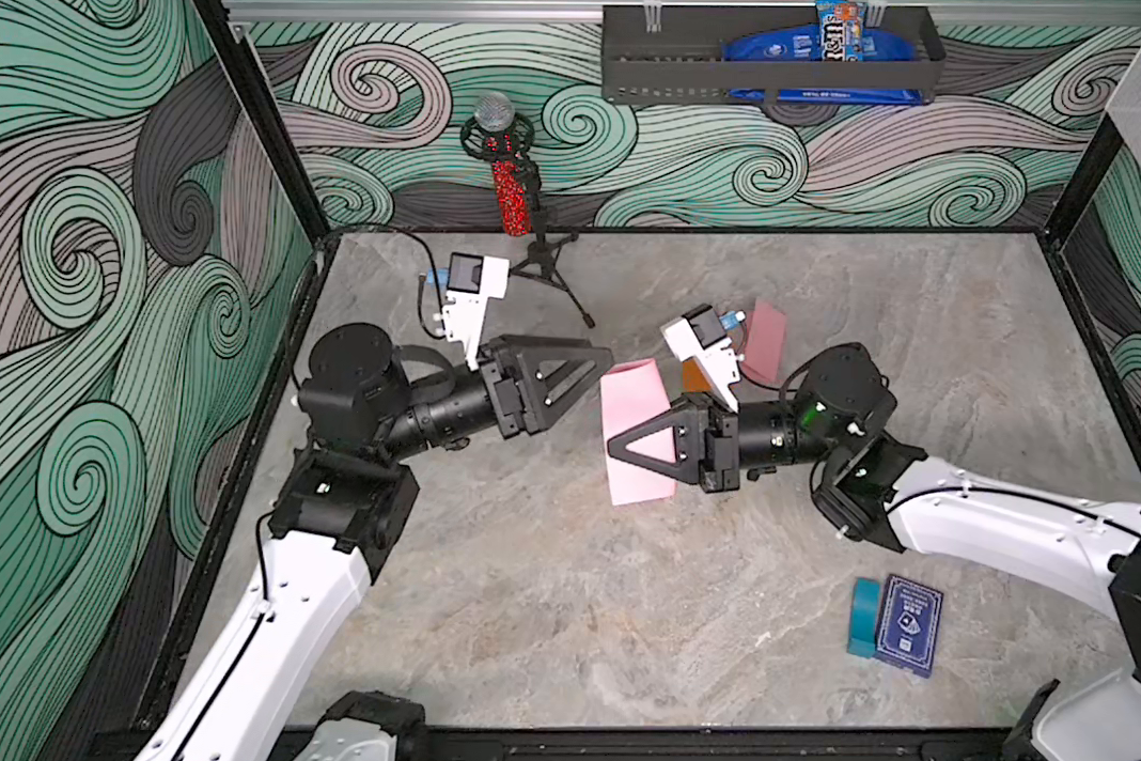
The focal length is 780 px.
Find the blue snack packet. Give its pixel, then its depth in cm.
(841, 35), 91.7 cm
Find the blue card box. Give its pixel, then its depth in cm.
(912, 611), 83.9 cm
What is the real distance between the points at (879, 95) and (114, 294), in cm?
86.6
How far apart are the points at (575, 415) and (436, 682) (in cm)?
41.4
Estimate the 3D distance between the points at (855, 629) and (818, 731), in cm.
10.9
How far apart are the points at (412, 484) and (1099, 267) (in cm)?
105.4
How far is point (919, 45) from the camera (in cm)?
96.5
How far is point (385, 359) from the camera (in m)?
0.537
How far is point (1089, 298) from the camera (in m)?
1.200
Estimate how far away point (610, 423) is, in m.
0.648
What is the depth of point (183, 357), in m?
0.931
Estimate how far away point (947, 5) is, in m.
0.969
